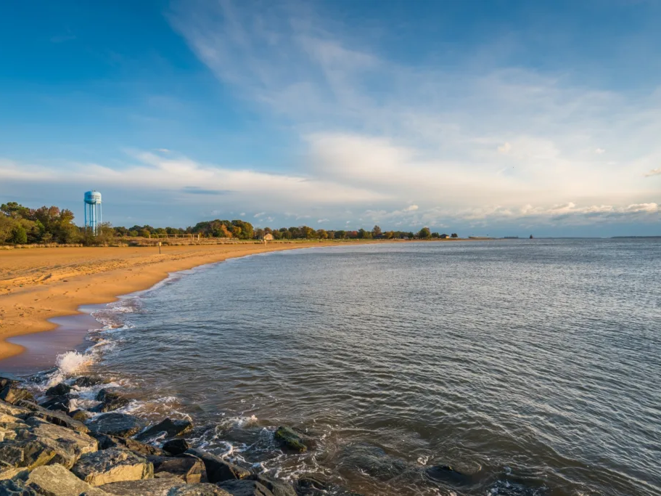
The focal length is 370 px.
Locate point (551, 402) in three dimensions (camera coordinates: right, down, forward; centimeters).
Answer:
(661, 462, 1076)

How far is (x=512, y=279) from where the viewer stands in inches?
1577

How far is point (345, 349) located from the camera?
15726 millimetres

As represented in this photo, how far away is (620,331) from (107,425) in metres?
22.3

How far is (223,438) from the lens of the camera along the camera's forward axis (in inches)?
359

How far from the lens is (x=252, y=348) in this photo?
52.5 ft

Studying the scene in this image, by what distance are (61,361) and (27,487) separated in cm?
1119

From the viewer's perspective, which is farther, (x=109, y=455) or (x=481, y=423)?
(x=481, y=423)

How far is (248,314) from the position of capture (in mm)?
22604

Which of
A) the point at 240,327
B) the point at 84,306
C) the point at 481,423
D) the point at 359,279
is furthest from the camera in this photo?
the point at 359,279

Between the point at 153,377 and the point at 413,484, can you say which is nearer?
the point at 413,484

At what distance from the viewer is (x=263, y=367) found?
13.7 m

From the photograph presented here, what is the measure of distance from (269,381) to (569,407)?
30.3 feet

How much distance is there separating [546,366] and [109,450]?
13942mm

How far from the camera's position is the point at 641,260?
69407 mm

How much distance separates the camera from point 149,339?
57.5 ft

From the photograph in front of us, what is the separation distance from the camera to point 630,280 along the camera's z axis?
126 ft

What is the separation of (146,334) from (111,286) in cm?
1726

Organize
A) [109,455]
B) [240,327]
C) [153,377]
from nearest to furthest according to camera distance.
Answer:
[109,455] → [153,377] → [240,327]

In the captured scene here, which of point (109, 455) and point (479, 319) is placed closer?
point (109, 455)

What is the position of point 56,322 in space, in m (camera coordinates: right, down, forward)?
(-14.47, 3.93, 19.67)

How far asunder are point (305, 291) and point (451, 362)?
768 inches

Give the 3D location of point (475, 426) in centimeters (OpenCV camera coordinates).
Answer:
(380, 468, 948)
